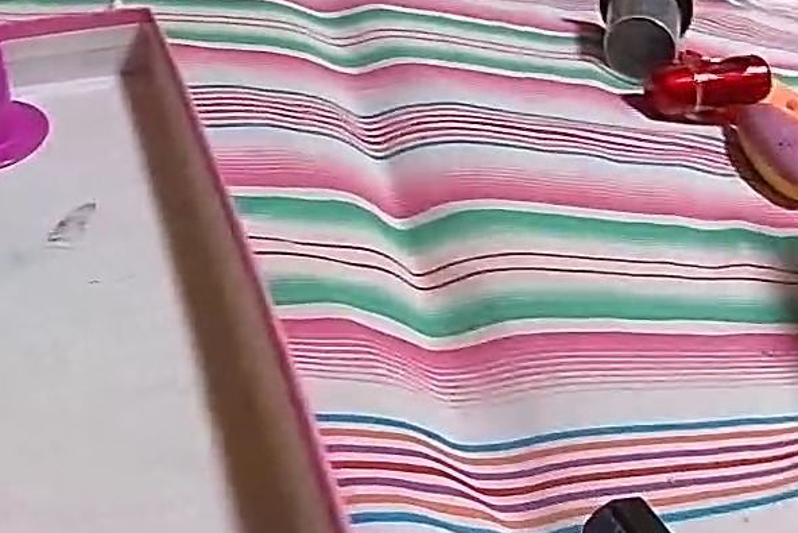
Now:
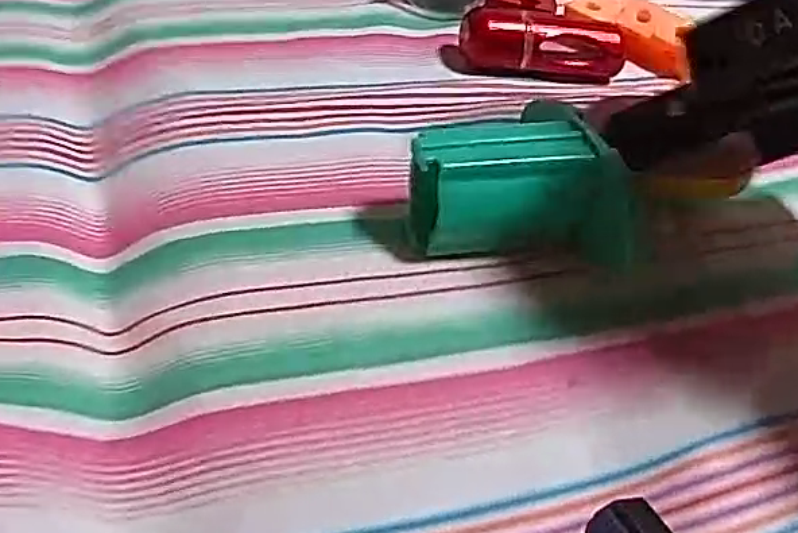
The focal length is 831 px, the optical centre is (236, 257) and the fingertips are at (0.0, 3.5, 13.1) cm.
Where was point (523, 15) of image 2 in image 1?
[707, 88]
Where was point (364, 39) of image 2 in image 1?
[578, 87]
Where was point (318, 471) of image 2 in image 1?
[603, 383]
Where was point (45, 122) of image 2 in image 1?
[330, 104]
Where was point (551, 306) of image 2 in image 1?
[748, 302]
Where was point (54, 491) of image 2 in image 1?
[405, 377]
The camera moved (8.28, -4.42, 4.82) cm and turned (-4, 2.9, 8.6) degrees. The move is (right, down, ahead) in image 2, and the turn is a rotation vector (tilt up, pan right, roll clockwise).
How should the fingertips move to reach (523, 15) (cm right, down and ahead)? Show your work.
Match in image 1: (707, 88)
Lens distortion: too large to triangulate
Depth ≈ 32.1 cm
Right of the camera ≈ 12.0 cm
Down from the camera ≈ -10.1 cm
From the fingertips = (right, down, depth) − fingertips = (12.0, -10.1, 32.1) − (0.0, 3.5, 13.1) = (12.0, -13.6, 19.0) cm
Between the fingers? no
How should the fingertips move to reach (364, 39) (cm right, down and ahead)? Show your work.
Match in image 1: (578, 87)
Lens distortion: too large to triangulate
Depth ≈ 33.9 cm
Right of the camera ≈ 5.4 cm
Down from the camera ≈ -9.2 cm
From the fingertips = (right, down, depth) − fingertips = (5.4, -9.2, 33.9) − (0.0, 3.5, 13.1) = (5.4, -12.7, 20.8) cm
Between the fingers? no
